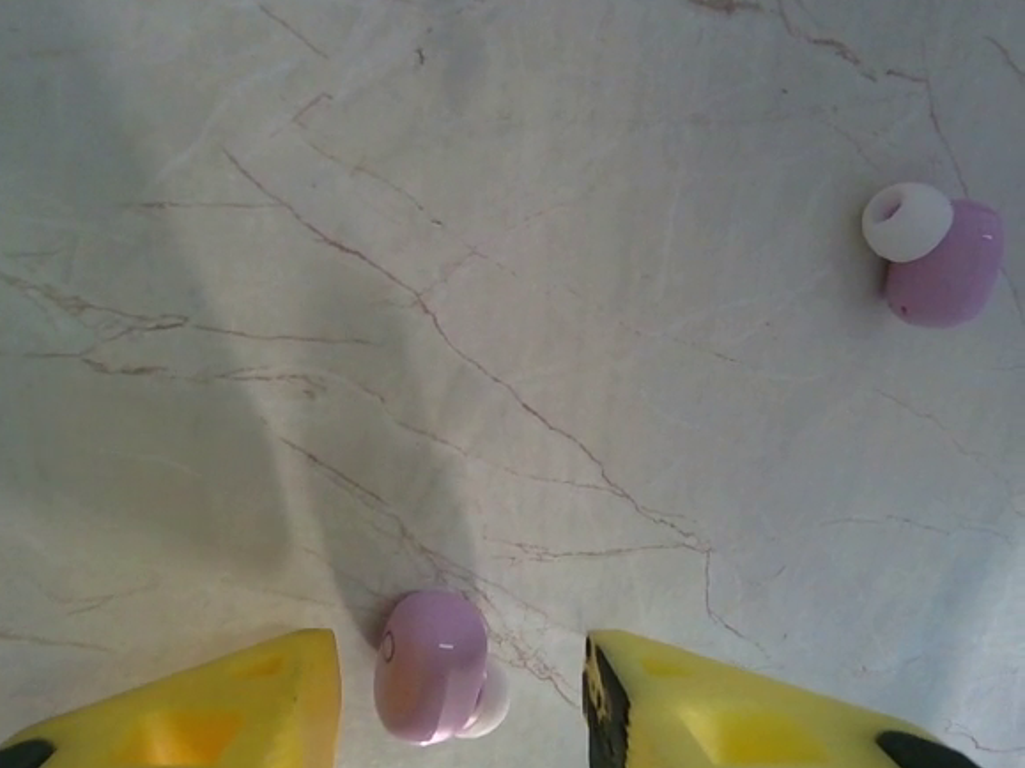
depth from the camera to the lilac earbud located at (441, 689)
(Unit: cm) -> 9.1 cm
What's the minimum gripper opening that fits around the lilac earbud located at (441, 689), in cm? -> 1.6 cm
